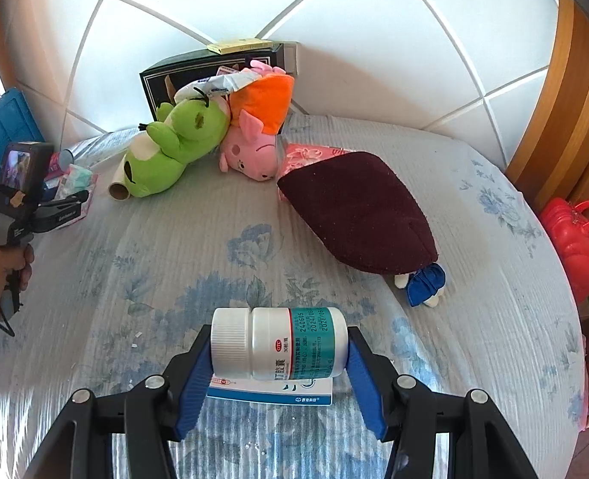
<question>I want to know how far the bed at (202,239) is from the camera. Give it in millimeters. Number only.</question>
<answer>349</answer>
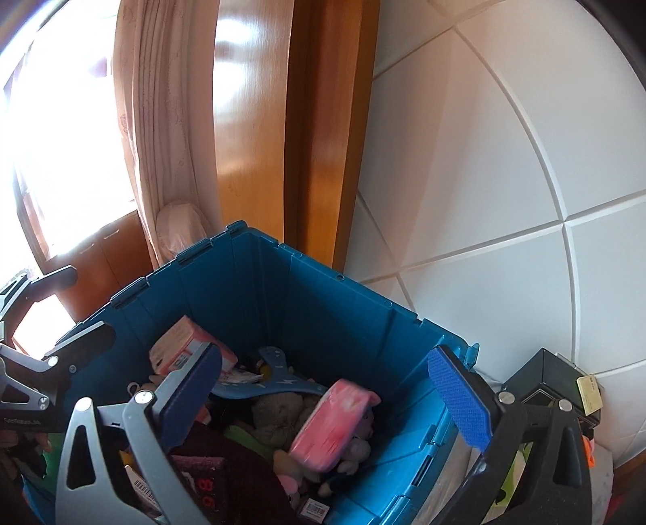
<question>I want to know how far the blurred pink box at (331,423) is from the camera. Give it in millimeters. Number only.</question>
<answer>271</answer>
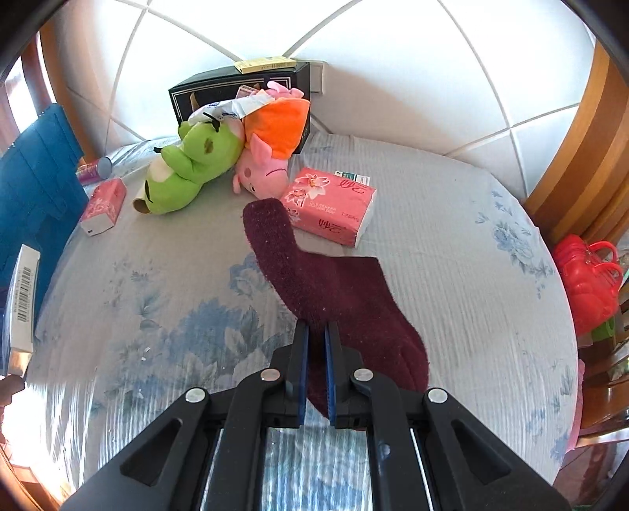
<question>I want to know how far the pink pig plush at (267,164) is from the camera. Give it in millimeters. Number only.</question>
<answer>331</answer>
